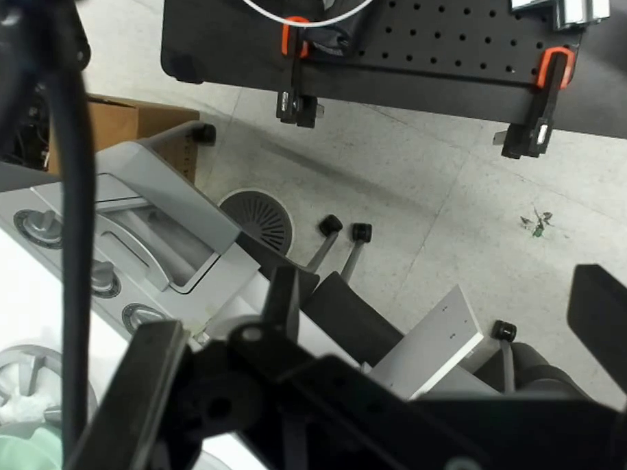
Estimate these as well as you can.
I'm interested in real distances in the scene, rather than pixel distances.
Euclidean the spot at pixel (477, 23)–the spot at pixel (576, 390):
35.0 inches
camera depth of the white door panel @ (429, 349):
24.8 inches
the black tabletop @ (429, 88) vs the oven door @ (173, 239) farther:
The oven door
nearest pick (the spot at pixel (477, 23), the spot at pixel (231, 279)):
The spot at pixel (477, 23)
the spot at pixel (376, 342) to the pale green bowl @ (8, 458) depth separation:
15.6 inches
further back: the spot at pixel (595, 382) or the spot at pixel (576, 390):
The spot at pixel (595, 382)
